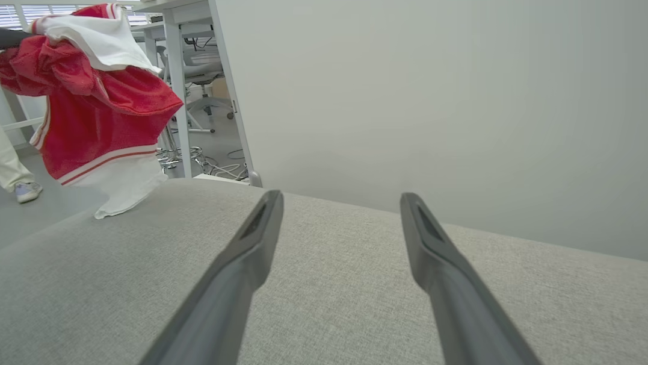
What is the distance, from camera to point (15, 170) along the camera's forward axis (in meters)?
1.421

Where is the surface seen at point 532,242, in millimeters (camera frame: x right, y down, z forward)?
(234, 67, 325)

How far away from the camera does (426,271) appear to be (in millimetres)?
82

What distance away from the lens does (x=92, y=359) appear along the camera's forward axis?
0.785 feet

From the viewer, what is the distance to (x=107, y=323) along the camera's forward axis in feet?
0.886

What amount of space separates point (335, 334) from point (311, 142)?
527 millimetres

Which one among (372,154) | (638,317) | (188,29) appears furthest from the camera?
(188,29)

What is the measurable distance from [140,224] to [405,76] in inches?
19.20

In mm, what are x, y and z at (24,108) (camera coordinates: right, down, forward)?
(-2306, -572, 2210)

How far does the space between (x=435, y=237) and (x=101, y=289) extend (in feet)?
1.188

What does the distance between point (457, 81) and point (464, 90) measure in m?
0.020

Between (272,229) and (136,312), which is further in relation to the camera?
(136,312)

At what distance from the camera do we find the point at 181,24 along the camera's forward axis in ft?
3.396

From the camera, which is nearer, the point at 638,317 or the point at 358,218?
the point at 638,317

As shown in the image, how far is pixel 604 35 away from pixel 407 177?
362 millimetres

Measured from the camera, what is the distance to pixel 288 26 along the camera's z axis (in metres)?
0.607

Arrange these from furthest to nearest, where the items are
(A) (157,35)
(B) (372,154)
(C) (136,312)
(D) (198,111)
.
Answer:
(D) (198,111) > (A) (157,35) > (B) (372,154) > (C) (136,312)

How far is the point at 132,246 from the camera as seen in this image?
0.377 metres

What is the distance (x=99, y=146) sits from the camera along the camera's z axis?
405 mm

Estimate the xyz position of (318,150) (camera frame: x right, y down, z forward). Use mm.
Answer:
(-13, -78, 708)

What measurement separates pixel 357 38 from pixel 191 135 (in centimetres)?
222.0

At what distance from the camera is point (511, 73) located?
42.3 centimetres

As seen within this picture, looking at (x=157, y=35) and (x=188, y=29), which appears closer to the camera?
(x=188, y=29)
